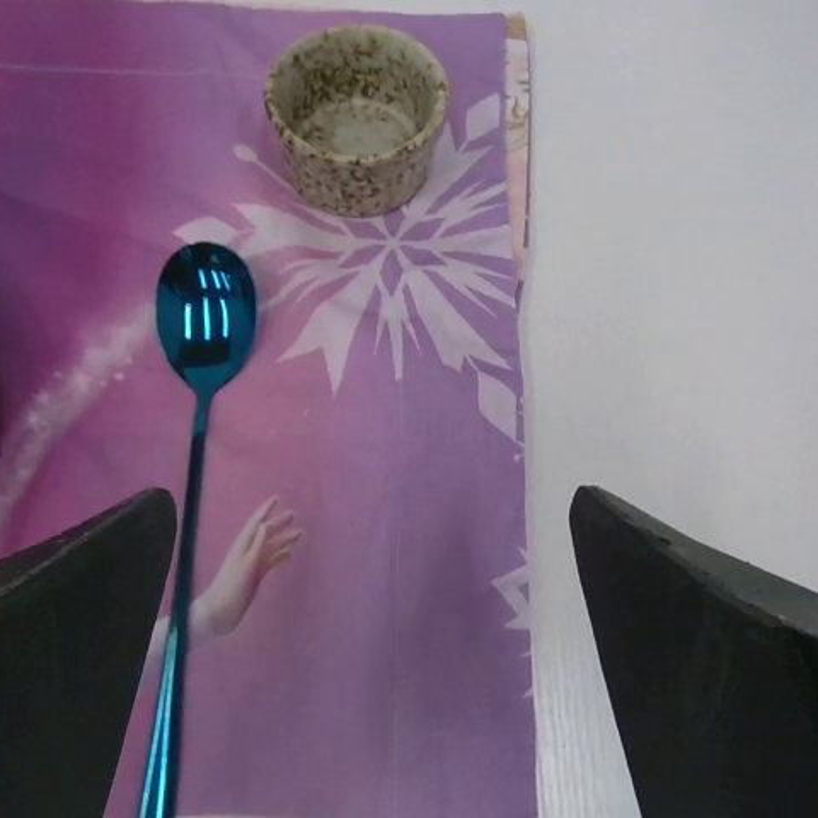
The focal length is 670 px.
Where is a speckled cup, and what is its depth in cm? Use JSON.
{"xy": [357, 94], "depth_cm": 29.8}
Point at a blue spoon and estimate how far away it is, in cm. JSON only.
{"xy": [205, 288], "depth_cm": 24.1}
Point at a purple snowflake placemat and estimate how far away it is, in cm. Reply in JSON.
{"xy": [50, 144], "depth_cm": 29.2}
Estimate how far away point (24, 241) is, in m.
0.274
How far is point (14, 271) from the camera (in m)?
0.269
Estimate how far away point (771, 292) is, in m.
0.276
